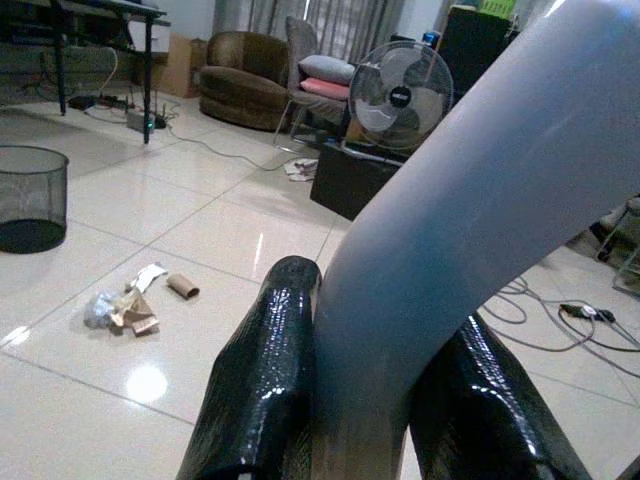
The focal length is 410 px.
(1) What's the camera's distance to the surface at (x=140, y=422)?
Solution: roughly 75.1 cm
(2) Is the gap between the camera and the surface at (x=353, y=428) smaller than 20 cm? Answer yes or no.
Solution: yes
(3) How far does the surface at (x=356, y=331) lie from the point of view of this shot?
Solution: roughly 6.3 cm
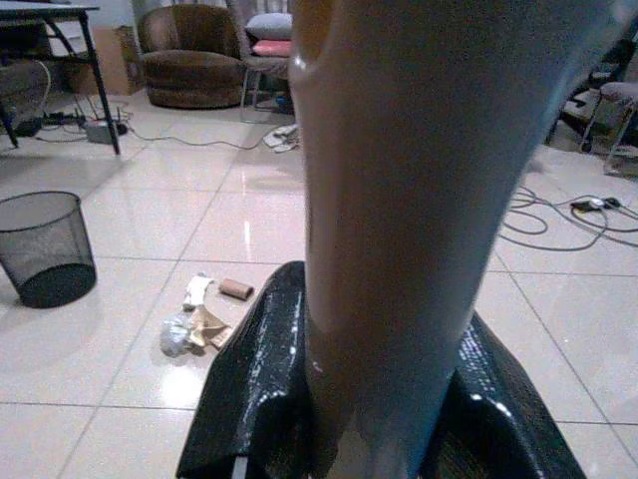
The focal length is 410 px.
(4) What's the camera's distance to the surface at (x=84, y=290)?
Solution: roughly 108.4 cm
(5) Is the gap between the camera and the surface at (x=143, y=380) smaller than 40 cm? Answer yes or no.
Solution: no
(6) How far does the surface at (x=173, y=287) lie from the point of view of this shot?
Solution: roughly 112.4 cm
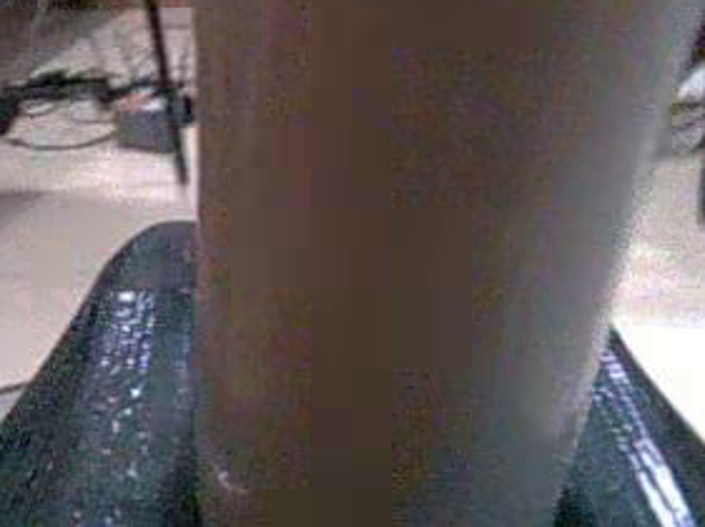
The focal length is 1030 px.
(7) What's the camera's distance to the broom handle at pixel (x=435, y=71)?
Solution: roughly 5.9 cm
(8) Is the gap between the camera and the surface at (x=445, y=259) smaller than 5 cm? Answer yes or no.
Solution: no
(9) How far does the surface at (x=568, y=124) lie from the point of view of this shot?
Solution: roughly 6.3 cm
